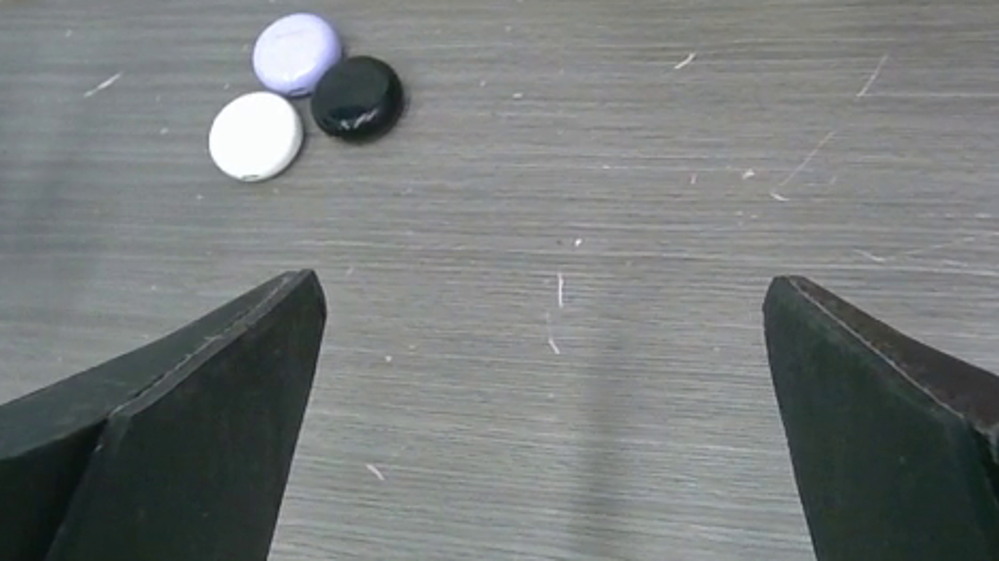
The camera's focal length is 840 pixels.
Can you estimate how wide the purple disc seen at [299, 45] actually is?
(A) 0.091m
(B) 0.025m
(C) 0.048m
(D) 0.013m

C

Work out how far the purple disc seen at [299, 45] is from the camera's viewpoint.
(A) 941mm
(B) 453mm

B

